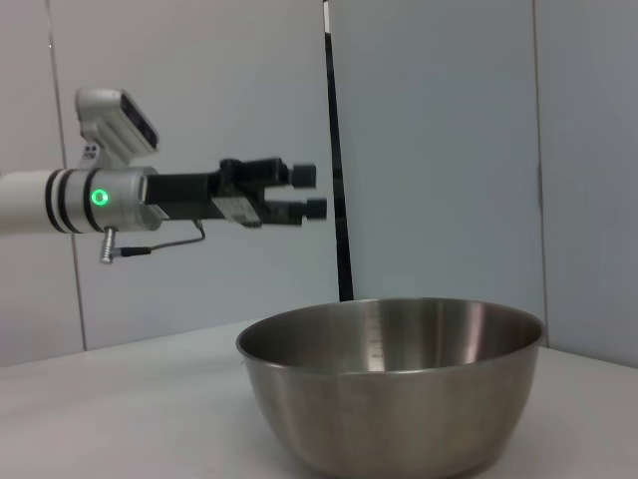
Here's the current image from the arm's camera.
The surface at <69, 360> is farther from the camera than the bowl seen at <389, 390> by 41.9 cm.
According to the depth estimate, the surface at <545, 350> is 68.9 cm from the camera.
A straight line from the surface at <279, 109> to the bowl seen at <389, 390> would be 66.4 cm long.
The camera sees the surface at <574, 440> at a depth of 45.5 cm.
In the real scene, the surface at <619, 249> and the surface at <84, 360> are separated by 63.2 cm, point to point.
